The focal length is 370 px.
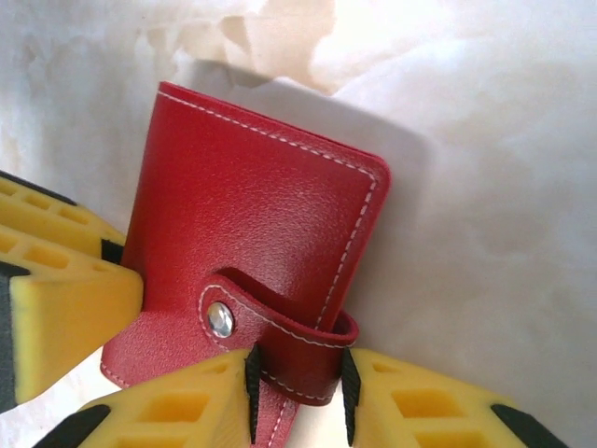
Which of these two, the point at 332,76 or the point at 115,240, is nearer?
the point at 332,76

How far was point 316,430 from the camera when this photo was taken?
10.9 centimetres

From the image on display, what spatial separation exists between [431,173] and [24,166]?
20.7cm

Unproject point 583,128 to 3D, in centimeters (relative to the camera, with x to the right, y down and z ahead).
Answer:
(5.4, -1.9, 6.9)

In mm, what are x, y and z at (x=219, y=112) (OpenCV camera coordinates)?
(-21, -30, 95)

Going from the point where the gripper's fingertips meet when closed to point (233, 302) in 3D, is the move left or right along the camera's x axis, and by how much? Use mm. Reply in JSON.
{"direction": "left", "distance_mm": 17}

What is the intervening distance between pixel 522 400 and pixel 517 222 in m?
0.04

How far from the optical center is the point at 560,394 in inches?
2.97

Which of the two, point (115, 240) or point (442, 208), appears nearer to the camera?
point (442, 208)

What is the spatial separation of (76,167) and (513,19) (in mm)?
171

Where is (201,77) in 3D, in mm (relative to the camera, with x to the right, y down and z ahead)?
(-32, -49, 120)

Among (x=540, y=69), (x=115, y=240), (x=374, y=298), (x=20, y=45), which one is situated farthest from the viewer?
(x=20, y=45)

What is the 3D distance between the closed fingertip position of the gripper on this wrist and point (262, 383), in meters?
0.01

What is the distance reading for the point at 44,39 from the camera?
169 mm

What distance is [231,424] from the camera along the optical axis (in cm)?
6.4

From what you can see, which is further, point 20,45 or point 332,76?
point 20,45

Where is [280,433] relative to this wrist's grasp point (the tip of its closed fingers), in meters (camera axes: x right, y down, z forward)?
(-0.006, 0.021, 0.006)

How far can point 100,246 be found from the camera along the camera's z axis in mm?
127

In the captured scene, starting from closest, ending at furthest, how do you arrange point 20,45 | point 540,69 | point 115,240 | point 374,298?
point 540,69 → point 374,298 → point 115,240 → point 20,45

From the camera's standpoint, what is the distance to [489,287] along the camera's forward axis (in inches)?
3.17

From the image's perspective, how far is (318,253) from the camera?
0.09 metres

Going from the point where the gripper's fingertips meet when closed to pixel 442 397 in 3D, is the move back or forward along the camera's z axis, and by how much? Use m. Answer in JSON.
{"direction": "back", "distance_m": 0.026}

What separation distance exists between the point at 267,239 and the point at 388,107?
0.04 m

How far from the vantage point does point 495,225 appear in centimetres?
7.9

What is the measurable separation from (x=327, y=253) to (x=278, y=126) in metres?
0.03

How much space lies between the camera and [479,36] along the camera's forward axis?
3.03 inches
